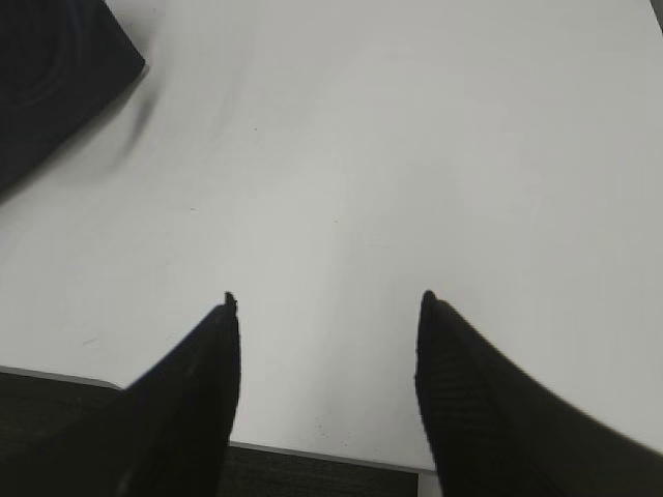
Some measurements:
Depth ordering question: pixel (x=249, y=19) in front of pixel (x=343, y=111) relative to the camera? No.
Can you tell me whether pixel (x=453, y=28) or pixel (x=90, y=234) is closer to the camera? pixel (x=90, y=234)
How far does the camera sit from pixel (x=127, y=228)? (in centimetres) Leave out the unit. 39.9
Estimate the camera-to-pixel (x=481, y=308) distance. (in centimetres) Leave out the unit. 36.6
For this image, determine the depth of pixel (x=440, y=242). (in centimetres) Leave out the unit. 39.6
